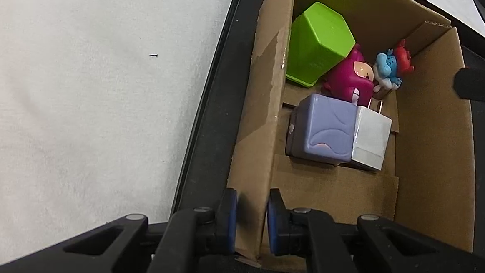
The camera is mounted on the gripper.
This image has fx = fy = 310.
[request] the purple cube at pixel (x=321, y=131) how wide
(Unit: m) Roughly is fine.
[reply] about 0.05 metres
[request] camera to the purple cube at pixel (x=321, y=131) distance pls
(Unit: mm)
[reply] about 210 millimetres
